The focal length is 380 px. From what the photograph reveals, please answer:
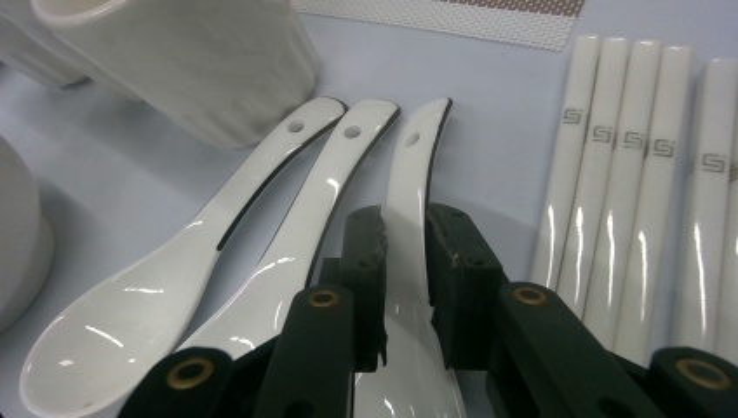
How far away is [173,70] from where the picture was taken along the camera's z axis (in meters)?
0.107

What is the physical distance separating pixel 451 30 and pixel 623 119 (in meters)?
0.069

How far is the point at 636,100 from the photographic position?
104mm

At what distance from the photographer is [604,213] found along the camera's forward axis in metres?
0.097

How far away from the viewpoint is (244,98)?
126 millimetres

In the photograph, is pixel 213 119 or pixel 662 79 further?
pixel 213 119

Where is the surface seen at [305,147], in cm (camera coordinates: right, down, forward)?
(-2.2, -2.2, 13.2)

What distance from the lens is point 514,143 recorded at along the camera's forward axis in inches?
4.63

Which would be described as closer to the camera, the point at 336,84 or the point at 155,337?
the point at 155,337

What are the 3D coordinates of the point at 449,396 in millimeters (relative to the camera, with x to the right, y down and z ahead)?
(17, 39, 79)

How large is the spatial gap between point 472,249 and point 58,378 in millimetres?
130

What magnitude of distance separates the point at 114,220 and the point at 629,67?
7.76 inches

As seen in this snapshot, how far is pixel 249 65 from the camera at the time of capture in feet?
0.388

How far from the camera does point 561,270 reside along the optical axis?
9.6 centimetres

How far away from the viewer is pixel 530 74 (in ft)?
0.410

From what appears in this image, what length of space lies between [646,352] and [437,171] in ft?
0.233

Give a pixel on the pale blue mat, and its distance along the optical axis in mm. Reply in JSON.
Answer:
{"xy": [488, 114], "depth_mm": 124}

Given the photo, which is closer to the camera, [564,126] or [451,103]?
[564,126]
